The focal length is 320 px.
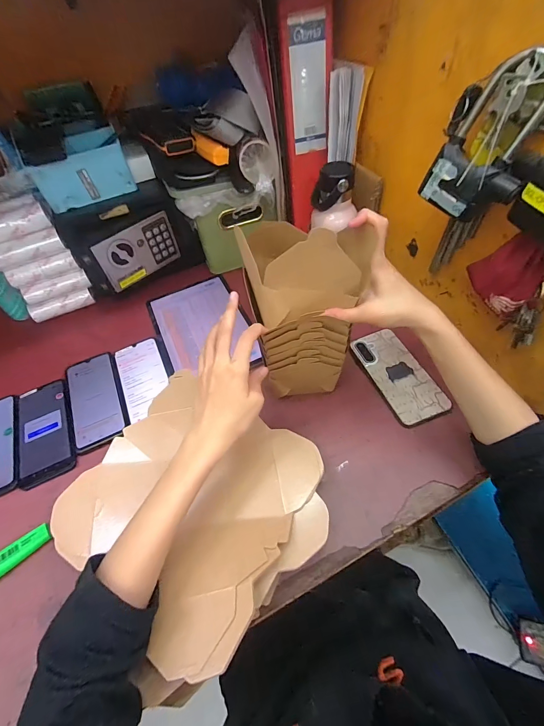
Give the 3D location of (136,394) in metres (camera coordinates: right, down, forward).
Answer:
(-0.217, 0.050, 0.504)

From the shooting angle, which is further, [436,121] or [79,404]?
[79,404]

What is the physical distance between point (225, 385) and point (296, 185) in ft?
1.311

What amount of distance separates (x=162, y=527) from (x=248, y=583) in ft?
0.327

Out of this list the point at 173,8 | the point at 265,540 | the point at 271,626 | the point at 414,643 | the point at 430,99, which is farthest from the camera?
the point at 173,8

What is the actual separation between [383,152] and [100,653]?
640mm

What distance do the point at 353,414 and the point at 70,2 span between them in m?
0.761

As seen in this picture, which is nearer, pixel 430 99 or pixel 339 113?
pixel 430 99

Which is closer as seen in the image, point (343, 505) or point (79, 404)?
point (343, 505)

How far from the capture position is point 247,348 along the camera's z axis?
0.324m

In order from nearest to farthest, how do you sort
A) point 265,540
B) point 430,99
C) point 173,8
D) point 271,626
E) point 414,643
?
1. point 265,540
2. point 430,99
3. point 414,643
4. point 271,626
5. point 173,8

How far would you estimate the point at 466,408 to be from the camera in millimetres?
349

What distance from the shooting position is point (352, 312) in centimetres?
33.4

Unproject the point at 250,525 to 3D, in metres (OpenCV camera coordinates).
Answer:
(-0.023, 0.175, 0.341)

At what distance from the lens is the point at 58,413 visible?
491mm

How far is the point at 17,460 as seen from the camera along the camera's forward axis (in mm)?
448

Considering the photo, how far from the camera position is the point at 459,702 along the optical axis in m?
0.367

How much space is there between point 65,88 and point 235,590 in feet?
2.494

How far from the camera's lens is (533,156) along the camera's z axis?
283mm

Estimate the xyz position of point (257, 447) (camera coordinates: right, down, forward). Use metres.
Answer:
(-0.018, 0.107, 0.400)

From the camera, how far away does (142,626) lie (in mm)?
278

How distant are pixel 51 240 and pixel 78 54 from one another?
0.316 m

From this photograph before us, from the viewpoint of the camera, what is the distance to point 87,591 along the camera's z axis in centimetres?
25.8
